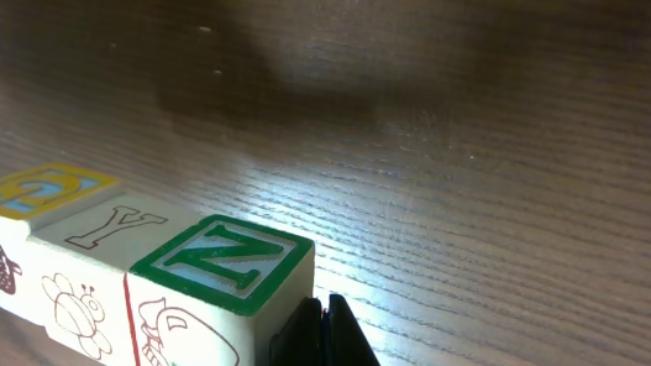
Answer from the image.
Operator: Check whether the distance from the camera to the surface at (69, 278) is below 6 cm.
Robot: Nope
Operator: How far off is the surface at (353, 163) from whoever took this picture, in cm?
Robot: ~16.1 cm
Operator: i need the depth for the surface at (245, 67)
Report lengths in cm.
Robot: ~16.2 cm
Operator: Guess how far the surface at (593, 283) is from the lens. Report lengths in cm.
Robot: ~15.1 cm
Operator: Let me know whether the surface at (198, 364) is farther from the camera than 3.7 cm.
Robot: Yep
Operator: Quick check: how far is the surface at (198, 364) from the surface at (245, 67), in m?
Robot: ~0.116 m
